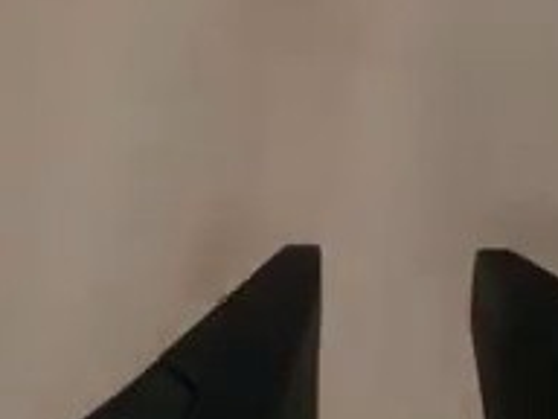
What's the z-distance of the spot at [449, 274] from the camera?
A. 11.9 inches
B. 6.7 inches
A.
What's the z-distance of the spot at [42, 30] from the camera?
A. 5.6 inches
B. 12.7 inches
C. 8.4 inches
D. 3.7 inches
B.
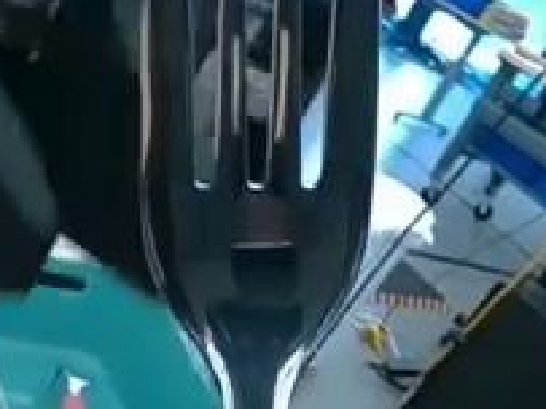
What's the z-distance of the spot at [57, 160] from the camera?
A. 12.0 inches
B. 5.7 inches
B.
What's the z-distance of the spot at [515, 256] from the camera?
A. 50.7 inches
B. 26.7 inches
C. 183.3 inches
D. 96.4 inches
C.
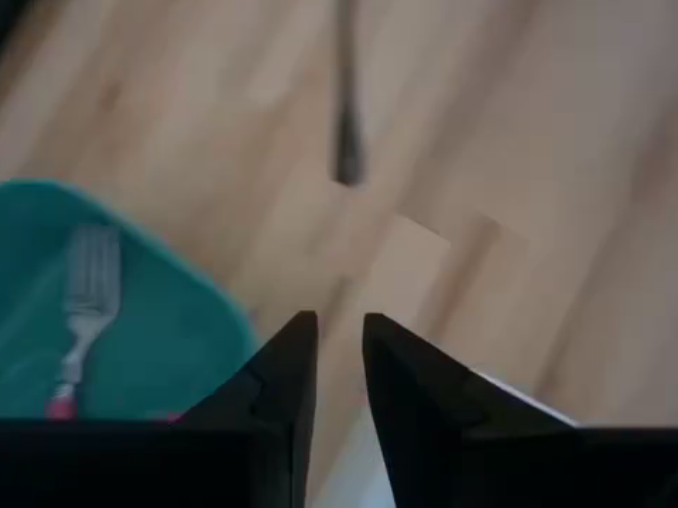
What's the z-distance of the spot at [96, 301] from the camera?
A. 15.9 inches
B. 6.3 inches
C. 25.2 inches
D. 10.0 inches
D.
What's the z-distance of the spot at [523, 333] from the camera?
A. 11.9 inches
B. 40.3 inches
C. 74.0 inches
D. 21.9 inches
A.
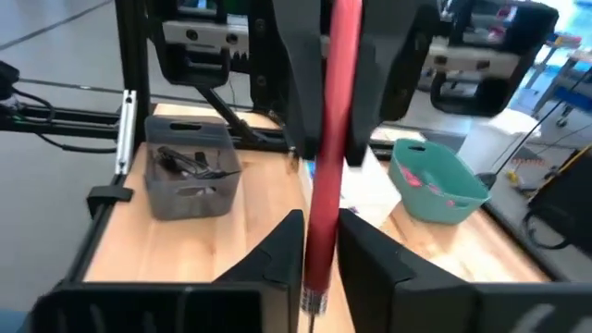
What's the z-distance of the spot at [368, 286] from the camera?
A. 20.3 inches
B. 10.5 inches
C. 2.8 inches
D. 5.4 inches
C.
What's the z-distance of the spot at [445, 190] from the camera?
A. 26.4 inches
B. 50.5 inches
A.
